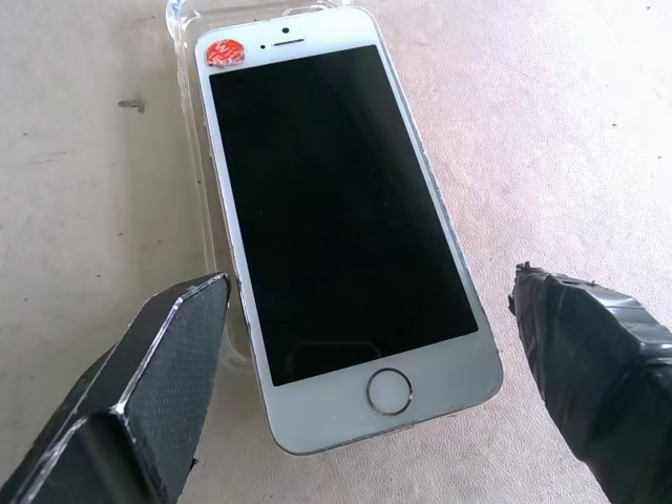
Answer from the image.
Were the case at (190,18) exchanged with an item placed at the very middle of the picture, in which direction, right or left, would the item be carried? left
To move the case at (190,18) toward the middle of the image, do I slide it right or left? right
